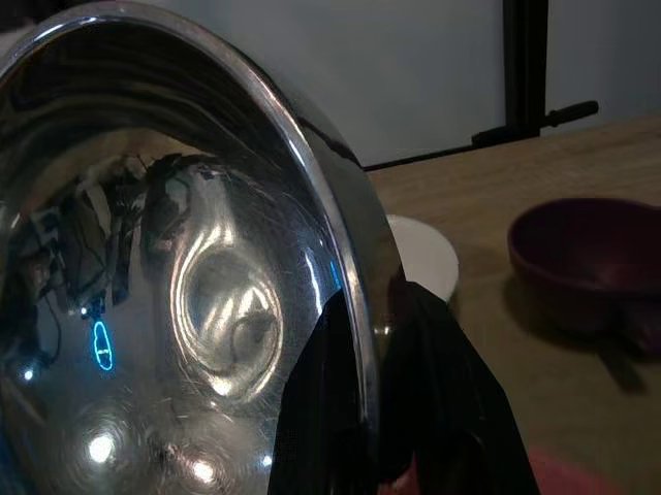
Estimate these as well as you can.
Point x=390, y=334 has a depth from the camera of 72 mm.
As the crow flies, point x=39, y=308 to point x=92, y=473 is 64 mm.
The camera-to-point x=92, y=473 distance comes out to 148 mm.
